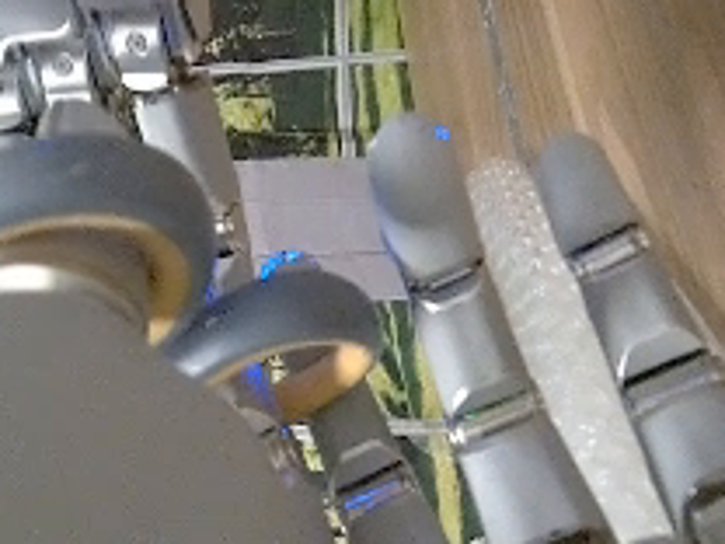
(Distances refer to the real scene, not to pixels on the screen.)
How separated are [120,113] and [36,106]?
2.1 centimetres

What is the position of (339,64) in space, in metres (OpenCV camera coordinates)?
(-0.030, -0.197, 0.866)

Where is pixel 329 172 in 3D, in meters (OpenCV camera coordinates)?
(-0.037, -0.087, 0.796)

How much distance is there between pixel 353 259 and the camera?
748 millimetres

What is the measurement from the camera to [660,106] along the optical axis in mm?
302

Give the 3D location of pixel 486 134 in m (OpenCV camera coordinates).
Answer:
(0.079, -0.081, 0.548)

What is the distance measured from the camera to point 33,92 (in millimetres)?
193

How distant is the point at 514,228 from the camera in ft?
1.25

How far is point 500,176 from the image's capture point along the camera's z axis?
42.8 centimetres

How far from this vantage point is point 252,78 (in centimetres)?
85.7

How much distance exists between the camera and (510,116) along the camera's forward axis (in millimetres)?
485

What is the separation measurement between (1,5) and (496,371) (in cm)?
13.7

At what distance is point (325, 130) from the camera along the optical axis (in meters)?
0.83

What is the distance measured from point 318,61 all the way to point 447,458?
0.43m

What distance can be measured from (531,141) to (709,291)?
0.19m

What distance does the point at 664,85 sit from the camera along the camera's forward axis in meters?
0.30
